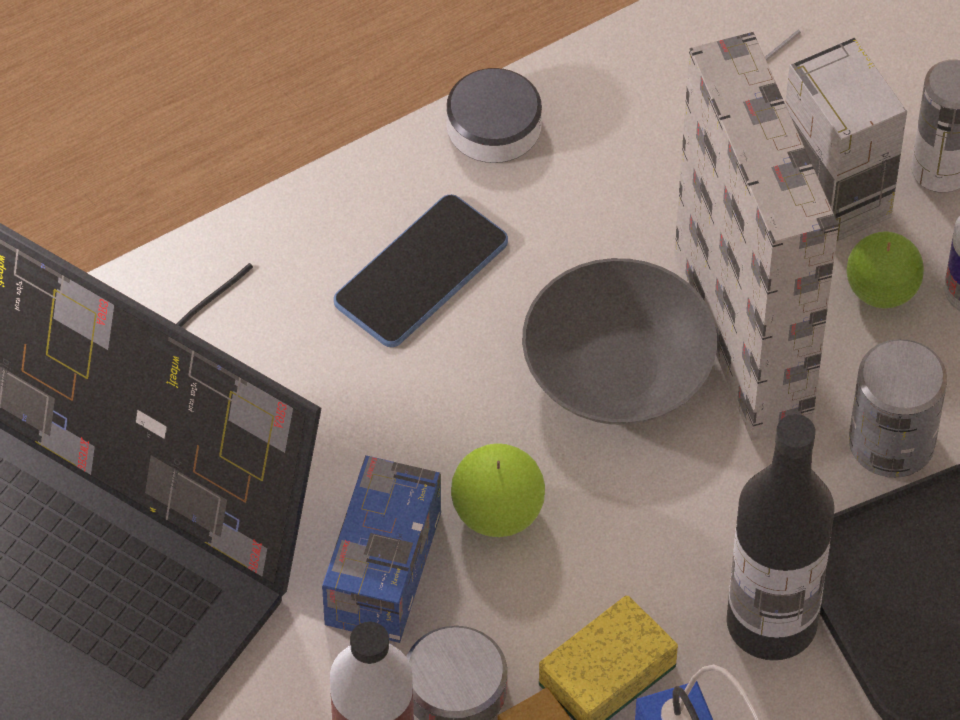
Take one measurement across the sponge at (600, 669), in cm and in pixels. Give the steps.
Actual size ≈ 10.3 cm
Edge pixels: (559, 702), (657, 625)
Apparent size = √((657 - 559)² + (702 - 625)²) = 125 px
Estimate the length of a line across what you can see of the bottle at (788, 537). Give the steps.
Actual size ≈ 7.5 cm
Edge pixels: (735, 531), (829, 542)
Apparent size = √((829 - 735)² + (542 - 531)²) = 95 px
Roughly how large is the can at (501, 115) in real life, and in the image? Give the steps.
Actual size ≈ 8.4 cm
Edge pixels: (446, 115), (541, 115)
Apparent size = 541 - 446 = 95 px
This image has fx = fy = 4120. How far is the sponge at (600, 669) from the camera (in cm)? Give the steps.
Depth = focal length · actual size / apparent size = 4120 · 10.3 / 125 = 339.5 cm
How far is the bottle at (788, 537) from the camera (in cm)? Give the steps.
Depth = focal length · actual size / apparent size = 4120 · 7.5 / 95 = 325.3 cm
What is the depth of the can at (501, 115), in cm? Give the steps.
Depth = focal length · actual size / apparent size = 4120 · 8.4 / 95 = 364.3 cm
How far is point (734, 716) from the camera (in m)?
3.372
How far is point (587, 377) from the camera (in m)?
3.543
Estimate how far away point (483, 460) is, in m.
3.420
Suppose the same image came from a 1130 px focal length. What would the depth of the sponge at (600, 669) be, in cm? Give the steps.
Depth = focal length · actual size / apparent size = 1130 · 10.3 / 125 = 93.1 cm
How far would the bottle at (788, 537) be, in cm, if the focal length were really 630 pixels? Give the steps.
Depth = focal length · actual size / apparent size = 630 · 7.5 / 95 = 49.7 cm
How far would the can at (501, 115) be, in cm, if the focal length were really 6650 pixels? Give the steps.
Depth = focal length · actual size / apparent size = 6650 · 8.4 / 95 = 588.0 cm
